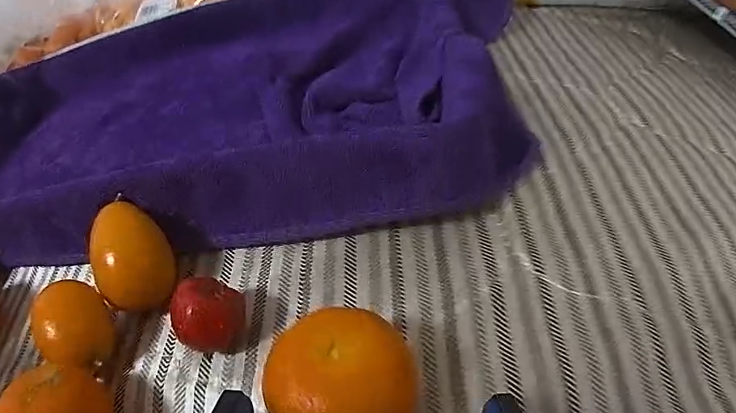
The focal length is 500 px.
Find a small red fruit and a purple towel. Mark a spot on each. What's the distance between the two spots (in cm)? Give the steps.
Small red fruit: at (208, 311), depth ≈ 14.5 cm
Purple towel: at (241, 114), depth ≈ 24.3 cm
Gap across the image ≈ 9.6 cm
Depth gap = 24.3 - 14.5 = 9.8 cm
Total distance = √(gap across the image² + depth gap²) = √(9.6² + 9.8²) = 13.7 cm
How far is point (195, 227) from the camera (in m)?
0.181
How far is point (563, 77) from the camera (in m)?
0.239
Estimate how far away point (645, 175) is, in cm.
18.1
